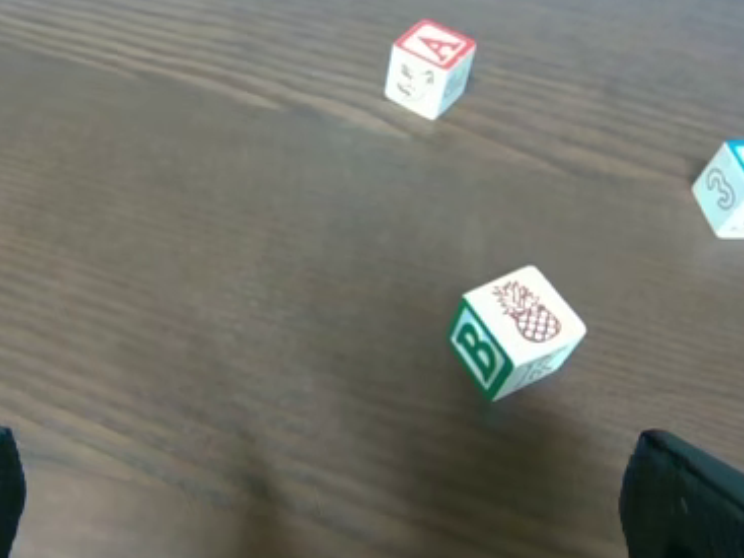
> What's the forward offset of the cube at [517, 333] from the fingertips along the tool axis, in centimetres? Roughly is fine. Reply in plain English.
The approach-axis offset between the TCP and the cube at [517, 333] is 10 centimetres.
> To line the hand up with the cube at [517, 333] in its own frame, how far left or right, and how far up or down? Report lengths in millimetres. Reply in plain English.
Aligning the claw with the cube at [517, 333] in the gripper's frame takes 65 millimetres right and 50 millimetres down.
